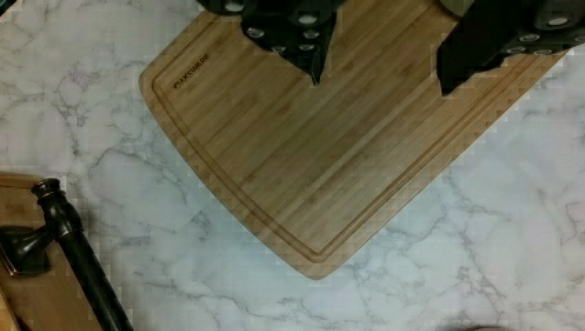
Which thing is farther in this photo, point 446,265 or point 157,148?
point 157,148

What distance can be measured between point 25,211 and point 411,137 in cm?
37.5

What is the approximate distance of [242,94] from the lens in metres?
0.438

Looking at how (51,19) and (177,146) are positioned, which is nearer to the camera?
(177,146)

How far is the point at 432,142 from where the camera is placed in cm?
41.3

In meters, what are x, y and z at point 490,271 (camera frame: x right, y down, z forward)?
(0.184, 0.106, 0.411)

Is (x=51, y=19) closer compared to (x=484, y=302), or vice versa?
(x=484, y=302)

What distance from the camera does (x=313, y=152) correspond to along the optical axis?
1.395 feet

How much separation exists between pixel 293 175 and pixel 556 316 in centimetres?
28.4

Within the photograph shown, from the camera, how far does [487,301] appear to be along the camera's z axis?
409 millimetres

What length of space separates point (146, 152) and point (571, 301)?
0.452m

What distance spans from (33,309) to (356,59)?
36.8 centimetres

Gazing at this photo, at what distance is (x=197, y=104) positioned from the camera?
443mm

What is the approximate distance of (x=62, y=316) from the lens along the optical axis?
1.258 ft

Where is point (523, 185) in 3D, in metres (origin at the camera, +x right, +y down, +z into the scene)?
(0.218, 0.024, 0.415)

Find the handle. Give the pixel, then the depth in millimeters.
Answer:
(75, 254), 370 millimeters

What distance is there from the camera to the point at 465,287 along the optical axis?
16.24 inches

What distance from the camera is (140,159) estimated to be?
46.6 centimetres
